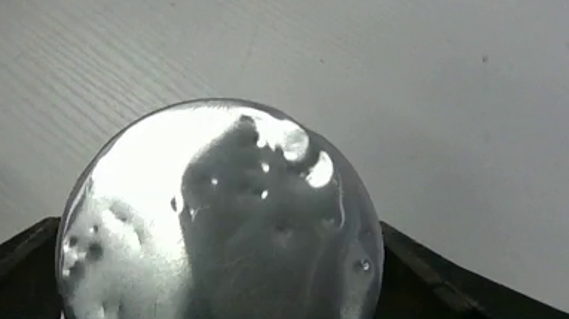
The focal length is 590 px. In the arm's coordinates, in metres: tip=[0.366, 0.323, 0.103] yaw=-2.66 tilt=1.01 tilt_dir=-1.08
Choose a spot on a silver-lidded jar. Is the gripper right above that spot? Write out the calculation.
Silver-lidded jar: at (220, 251)
Where the gripper would land: (210, 231)
Offset right in the image ≈ 0.004 m
Offset up in the image ≈ -0.004 m
Image right, in the arm's axes = (cos(yaw), sin(yaw)) = (cos(-2.66), sin(-2.66)) = (-0.886, -0.463)
Image up, in the arm's axes = (-sin(yaw), cos(yaw)) = (0.463, -0.886)
Move = offset right × image right + offset up × image up = 0.004 × (-0.886, -0.463) + (-0.004) × (0.463, -0.886) = (-0.005, 0.002) m
Target = tip + move = (0.366, 0.323) + (-0.005, 0.002) = (0.361, 0.325) m
Distance to move = √((-0.005)² + 0.002²) = 0.005 m
Lined up (within 0.02 m)? 0.005 < 0.02, so yes
